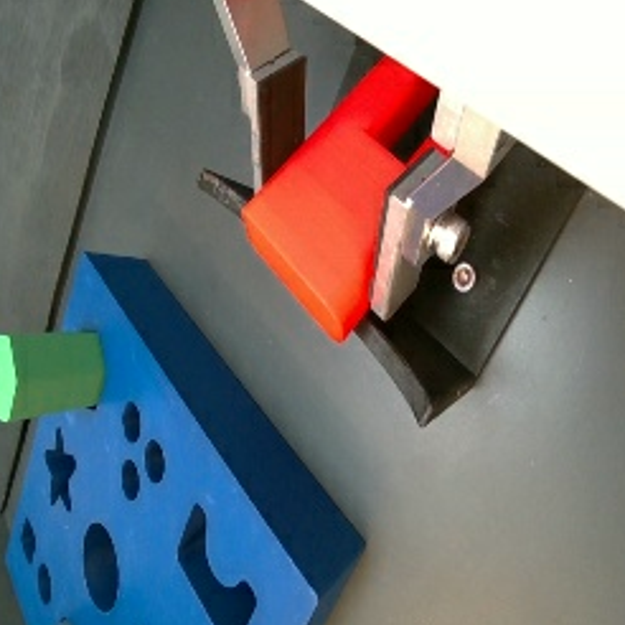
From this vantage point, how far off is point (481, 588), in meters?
Around 0.179 meters.
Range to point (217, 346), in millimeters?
About 269 millimeters from the camera.
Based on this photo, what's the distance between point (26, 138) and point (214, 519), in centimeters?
Estimated: 29.8 centimeters.
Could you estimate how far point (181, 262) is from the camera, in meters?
Depth: 0.288 meters.
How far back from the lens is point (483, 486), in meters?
Roughly 0.179 meters from the viewpoint.
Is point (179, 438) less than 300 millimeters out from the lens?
yep
